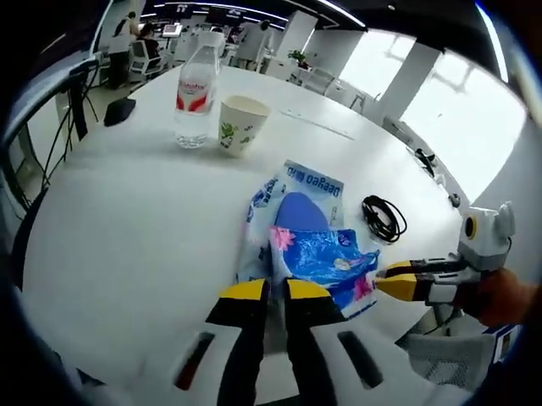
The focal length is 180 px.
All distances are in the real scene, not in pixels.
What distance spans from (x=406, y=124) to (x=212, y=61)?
307.4 cm

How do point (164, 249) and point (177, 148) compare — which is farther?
point (177, 148)

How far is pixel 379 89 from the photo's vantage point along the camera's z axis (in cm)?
257.6

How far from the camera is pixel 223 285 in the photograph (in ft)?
0.484

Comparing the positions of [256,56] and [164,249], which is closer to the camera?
[164,249]

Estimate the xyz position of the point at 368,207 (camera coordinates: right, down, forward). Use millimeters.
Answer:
(163, 10, 287)

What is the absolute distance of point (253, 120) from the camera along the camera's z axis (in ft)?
0.716

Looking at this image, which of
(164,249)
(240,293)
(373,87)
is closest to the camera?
(240,293)

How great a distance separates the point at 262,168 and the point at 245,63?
8.930 feet

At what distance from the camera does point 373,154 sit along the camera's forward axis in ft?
1.828

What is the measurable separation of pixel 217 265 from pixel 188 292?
0.131 feet

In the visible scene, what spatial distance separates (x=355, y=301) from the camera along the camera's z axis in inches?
6.75

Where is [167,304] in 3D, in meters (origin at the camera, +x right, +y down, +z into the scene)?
(-0.095, 0.089, 0.115)

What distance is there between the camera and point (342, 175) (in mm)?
355

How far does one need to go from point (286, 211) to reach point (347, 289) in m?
0.121

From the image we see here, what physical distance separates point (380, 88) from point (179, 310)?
13.101ft

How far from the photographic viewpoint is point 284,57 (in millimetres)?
3898

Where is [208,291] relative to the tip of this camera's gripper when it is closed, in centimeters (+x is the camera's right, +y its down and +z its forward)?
(-5.9, 3.1, 1.5)

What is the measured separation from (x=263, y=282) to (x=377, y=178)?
1.456 ft

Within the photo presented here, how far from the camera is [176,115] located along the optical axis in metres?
0.201

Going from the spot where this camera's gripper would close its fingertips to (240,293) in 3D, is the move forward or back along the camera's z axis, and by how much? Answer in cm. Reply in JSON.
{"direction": "back", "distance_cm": 3.7}

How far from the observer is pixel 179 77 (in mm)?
161

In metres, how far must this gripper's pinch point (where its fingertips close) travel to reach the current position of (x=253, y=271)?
0.043

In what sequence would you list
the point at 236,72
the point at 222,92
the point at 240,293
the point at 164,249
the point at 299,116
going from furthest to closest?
the point at 236,72
the point at 299,116
the point at 222,92
the point at 164,249
the point at 240,293

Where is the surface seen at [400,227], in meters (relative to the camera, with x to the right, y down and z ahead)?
(0.275, 0.056, 0.326)

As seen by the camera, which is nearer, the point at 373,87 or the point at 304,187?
the point at 304,187

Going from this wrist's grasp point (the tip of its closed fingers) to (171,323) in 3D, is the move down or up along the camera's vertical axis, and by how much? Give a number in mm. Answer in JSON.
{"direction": "down", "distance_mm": 53}
